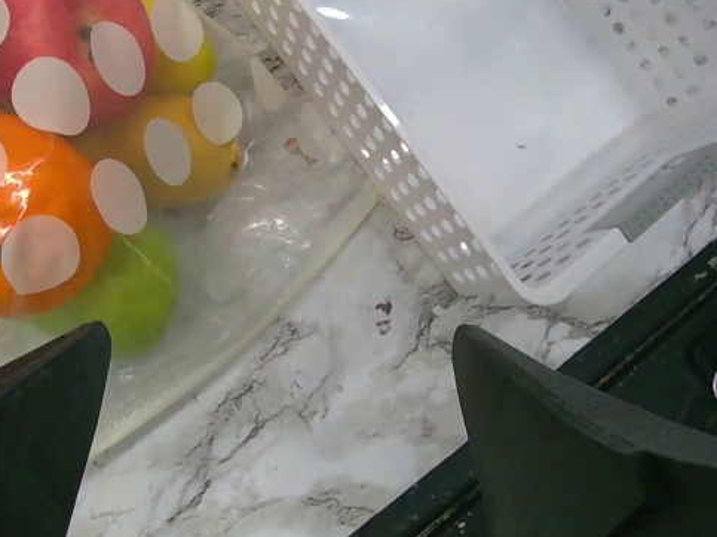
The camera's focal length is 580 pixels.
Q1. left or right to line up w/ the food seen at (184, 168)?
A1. left

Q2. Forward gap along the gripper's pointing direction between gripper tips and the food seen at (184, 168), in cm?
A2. 11.9 cm

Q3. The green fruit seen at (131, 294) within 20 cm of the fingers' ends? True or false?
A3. true

